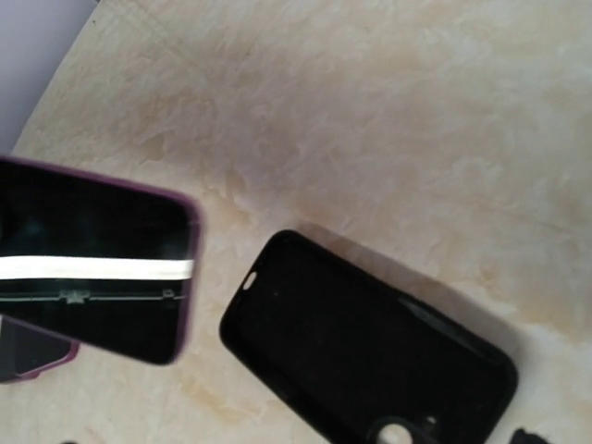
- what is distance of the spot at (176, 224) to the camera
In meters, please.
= 0.166
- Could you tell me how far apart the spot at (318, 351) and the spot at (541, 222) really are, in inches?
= 4.9
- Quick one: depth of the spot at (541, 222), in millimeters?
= 198
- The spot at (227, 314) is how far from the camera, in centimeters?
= 27.3
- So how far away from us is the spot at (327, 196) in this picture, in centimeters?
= 26.9
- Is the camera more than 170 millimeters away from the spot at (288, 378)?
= yes
